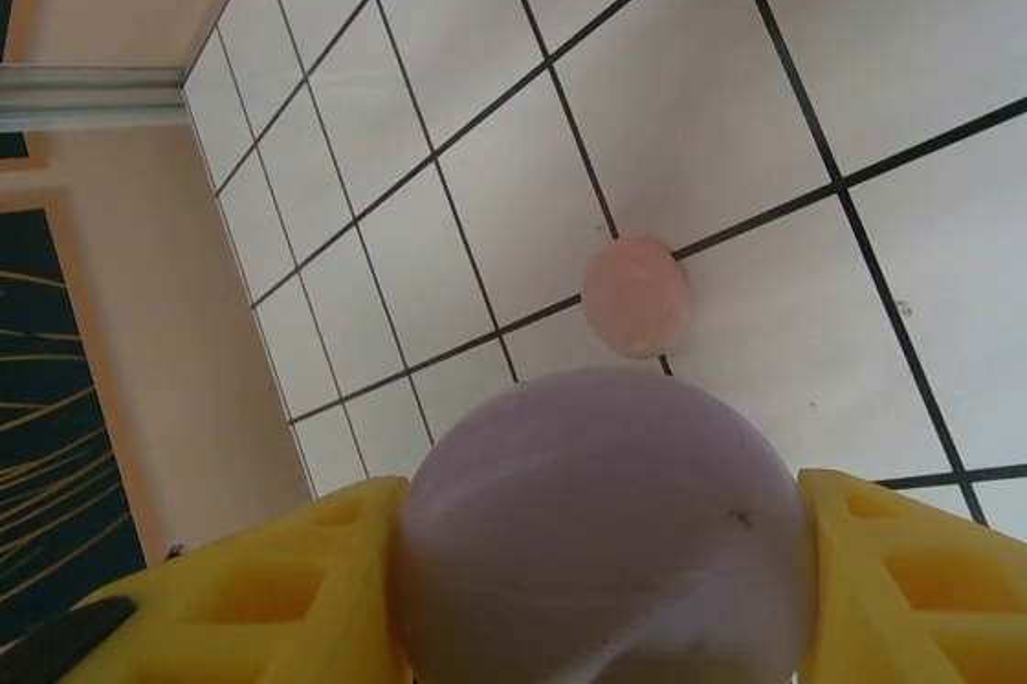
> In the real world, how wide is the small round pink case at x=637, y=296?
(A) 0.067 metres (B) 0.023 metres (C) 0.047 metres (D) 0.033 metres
(C) 0.047 metres
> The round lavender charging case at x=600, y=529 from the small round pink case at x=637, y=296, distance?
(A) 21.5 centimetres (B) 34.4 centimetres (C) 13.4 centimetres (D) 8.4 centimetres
(A) 21.5 centimetres
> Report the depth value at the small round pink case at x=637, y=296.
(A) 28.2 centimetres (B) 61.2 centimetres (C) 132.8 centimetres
(A) 28.2 centimetres
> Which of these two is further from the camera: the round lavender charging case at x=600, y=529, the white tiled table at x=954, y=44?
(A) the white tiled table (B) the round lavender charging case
(A) the white tiled table
